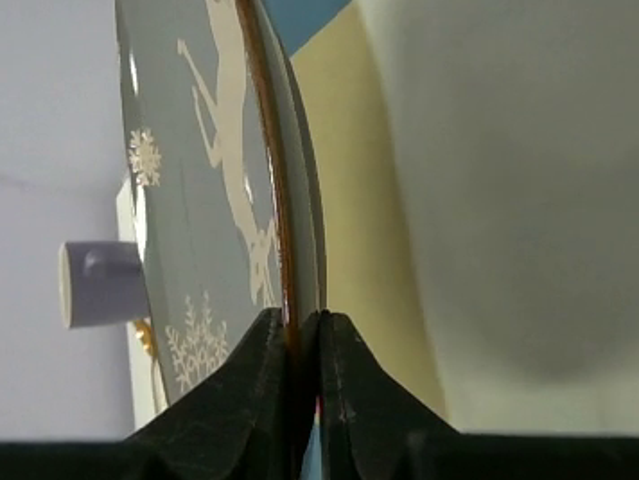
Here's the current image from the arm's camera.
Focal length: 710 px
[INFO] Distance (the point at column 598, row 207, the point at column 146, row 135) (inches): 7
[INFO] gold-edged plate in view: true
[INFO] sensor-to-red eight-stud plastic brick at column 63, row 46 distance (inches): not in view
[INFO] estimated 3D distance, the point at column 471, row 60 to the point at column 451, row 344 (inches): 4
